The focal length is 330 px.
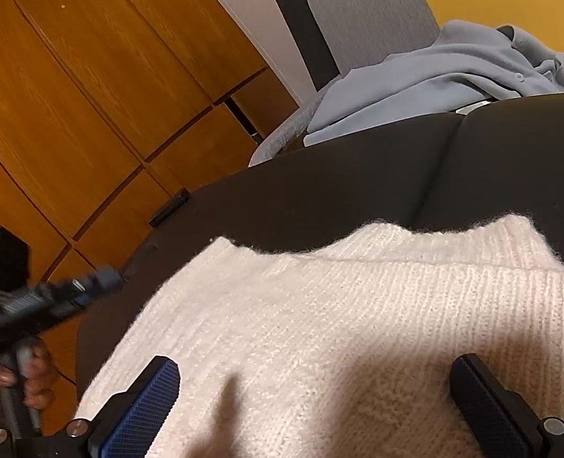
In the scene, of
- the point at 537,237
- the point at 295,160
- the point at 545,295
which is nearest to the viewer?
the point at 545,295

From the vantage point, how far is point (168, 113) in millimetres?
1158

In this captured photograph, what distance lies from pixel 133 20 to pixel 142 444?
1.453 metres

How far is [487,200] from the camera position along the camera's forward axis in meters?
0.189

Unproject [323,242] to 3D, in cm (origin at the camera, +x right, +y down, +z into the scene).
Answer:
(3.5, 1.2, 27.5)

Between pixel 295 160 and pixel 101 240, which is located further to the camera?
pixel 101 240

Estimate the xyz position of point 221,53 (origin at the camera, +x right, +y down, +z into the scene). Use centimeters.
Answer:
(-28.5, -78.8, 130.1)

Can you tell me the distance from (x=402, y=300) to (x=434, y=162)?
0.176 meters

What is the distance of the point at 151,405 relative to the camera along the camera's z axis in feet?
0.281

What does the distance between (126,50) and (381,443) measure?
1.385 meters

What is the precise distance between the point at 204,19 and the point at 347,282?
4.969 feet

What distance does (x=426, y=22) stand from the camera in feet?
2.147

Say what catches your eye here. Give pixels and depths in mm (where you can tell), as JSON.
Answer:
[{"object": "cream knit sweater", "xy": [367, 339], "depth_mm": 128}, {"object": "wooden wardrobe", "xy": [49, 74]}, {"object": "light blue garment", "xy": [420, 85], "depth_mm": 553}]

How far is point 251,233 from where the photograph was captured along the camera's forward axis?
39.2 cm

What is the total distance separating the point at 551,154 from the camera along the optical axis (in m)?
0.174

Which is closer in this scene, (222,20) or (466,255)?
(466,255)

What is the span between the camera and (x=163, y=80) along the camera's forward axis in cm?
114.4

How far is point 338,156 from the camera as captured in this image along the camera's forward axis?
408mm
